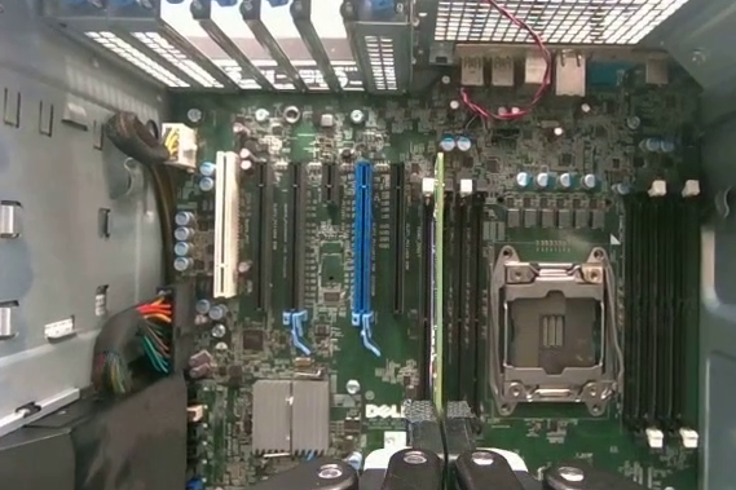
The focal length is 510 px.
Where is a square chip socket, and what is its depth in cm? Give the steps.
Location: (552, 349)
Edge pixels: (553, 263), (553, 402)
Apparent size = 402 - 263 = 139 px
Real size ≈ 8.5 cm
Distance = focal length * real size / apparent size = 510 * 8.5 / 139 = 31.2 cm
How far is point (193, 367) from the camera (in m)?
0.30
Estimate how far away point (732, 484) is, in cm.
28.2
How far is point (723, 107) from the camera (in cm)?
29.1
